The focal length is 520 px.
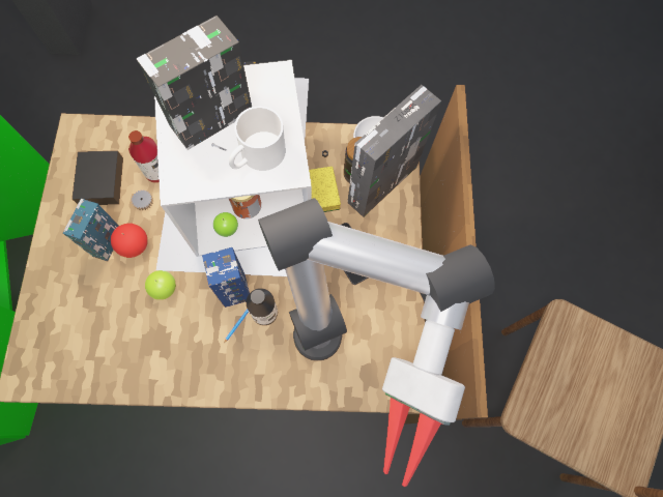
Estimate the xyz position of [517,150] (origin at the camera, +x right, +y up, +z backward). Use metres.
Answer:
(0.813, 0.428, -2.284)

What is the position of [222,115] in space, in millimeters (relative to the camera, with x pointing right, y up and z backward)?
(-210, 256, -1006)

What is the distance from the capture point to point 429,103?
109.4cm

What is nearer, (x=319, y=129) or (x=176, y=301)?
(x=176, y=301)

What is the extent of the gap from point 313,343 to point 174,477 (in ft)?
3.69

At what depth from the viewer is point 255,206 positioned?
1.26m

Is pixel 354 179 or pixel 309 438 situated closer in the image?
pixel 354 179

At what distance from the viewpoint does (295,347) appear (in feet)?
3.98

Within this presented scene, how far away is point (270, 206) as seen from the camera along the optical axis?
4.329 feet

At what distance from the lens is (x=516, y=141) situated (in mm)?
2300

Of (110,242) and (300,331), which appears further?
(110,242)

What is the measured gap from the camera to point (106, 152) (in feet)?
4.33

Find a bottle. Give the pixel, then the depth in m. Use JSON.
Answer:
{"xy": [145, 155], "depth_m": 1.225}

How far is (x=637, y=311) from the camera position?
81.02 inches

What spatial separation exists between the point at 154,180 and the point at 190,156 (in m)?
0.35

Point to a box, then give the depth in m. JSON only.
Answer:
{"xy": [98, 177], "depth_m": 1.297}

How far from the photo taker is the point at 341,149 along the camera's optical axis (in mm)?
1388

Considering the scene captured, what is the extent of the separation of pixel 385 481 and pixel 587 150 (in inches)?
64.06

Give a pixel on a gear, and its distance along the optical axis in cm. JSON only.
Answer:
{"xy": [142, 200], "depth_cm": 130.8}

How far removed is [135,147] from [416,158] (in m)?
0.68
